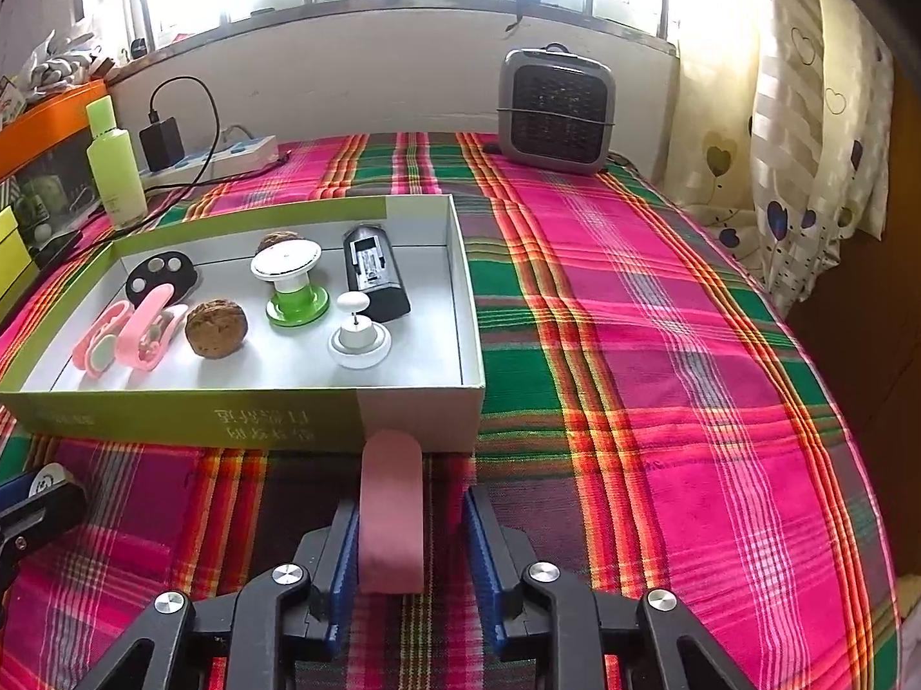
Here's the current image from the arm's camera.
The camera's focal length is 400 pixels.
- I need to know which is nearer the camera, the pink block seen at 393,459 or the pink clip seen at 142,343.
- The pink block.
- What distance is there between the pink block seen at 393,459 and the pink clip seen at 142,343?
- ~140 mm.
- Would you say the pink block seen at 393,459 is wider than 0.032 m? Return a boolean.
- False
